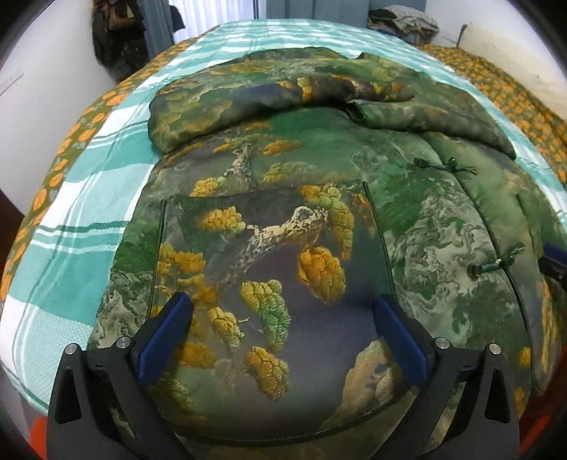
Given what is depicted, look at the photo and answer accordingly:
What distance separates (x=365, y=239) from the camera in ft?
0.372

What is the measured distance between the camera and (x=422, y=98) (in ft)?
0.690

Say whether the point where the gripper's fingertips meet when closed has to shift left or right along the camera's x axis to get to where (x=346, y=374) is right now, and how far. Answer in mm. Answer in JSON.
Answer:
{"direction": "right", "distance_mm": 28}

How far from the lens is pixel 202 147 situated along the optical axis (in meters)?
0.171

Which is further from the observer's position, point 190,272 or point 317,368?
point 190,272

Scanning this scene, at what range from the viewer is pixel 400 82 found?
0.230 m

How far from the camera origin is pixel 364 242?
0.369 feet

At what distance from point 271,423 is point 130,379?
0.060 m

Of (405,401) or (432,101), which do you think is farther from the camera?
(432,101)

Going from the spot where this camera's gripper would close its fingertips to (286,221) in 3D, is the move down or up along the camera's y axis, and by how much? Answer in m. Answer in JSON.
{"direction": "up", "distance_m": 0.043}

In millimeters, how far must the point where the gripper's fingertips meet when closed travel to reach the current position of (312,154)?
101

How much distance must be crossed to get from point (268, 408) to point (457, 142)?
1.013 ft

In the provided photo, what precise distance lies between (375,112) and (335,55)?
0.794ft

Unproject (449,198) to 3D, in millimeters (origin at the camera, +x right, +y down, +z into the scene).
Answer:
(131, -29, 133)

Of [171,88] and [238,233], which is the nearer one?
[238,233]

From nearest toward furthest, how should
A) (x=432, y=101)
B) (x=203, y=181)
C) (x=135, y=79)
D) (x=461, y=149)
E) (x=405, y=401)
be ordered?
(x=405, y=401) → (x=203, y=181) → (x=461, y=149) → (x=432, y=101) → (x=135, y=79)

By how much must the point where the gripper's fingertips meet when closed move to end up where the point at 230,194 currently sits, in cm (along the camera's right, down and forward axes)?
(-3.1, -6.1, 0.3)

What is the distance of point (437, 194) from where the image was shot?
134 millimetres

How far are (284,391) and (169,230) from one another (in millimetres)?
107

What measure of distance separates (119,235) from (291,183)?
14.3cm

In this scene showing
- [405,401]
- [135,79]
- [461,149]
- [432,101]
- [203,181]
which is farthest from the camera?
[135,79]

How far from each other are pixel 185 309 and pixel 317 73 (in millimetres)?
272

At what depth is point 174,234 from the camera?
119 mm

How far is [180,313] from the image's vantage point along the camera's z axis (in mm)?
87

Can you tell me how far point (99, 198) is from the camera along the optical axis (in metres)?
0.169

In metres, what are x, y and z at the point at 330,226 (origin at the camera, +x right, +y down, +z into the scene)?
(0.026, -0.005, 0.117)

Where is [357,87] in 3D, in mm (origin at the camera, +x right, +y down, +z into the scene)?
(87, -170, 199)
